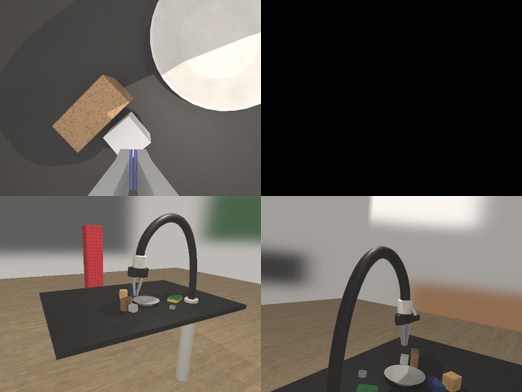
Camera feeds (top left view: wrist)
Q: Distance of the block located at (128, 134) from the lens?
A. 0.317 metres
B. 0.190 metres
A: B. 0.190 metres
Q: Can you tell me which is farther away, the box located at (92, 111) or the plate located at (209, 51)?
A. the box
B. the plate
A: B. the plate
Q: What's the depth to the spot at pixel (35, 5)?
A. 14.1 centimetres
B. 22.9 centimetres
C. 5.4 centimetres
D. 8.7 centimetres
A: B. 22.9 centimetres
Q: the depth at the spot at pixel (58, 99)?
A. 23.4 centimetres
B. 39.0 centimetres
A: A. 23.4 centimetres
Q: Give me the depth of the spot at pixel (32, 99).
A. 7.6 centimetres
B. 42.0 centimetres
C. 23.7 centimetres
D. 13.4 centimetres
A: C. 23.7 centimetres
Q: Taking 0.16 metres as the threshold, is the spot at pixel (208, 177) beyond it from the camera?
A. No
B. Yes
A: B. Yes
